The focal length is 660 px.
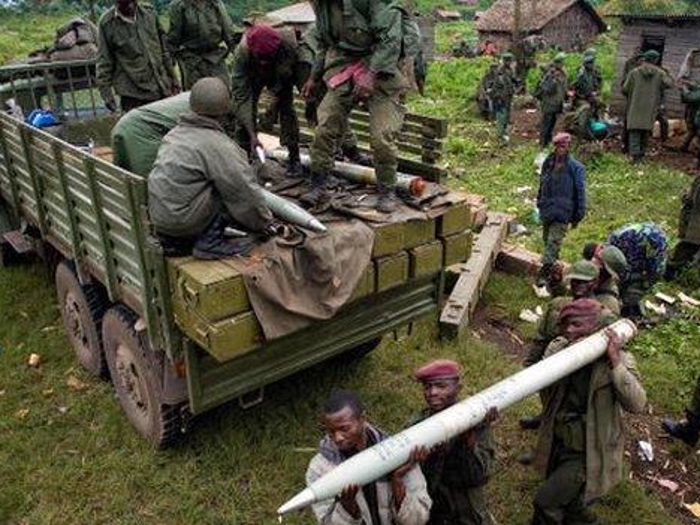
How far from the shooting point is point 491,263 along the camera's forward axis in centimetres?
703

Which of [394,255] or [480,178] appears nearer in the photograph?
[394,255]

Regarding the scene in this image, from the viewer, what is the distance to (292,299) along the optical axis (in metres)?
3.56

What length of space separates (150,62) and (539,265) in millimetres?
4535

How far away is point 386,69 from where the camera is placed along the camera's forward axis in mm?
4344

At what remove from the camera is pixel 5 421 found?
494 cm

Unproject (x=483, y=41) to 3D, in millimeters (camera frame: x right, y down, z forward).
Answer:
(6011, -9936, 29501)

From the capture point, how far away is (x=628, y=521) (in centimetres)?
399

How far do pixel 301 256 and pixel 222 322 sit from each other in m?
0.58

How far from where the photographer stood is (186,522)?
397 centimetres

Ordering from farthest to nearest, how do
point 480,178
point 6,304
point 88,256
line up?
point 480,178, point 6,304, point 88,256

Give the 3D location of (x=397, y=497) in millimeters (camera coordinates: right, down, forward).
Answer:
(198, 984, 2761)

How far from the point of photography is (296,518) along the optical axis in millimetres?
3992

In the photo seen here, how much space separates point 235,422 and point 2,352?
2529 millimetres

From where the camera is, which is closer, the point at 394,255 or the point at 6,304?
the point at 394,255

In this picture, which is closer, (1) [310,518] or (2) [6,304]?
(1) [310,518]

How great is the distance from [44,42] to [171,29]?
30.6 m

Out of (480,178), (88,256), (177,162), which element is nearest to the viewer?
(177,162)

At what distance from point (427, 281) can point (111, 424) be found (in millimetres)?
2499

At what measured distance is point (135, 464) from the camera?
4398 mm

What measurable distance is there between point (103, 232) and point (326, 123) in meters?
1.65

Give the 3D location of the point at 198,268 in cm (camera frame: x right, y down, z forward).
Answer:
(-79, 3, 344)

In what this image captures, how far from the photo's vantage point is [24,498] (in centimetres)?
416
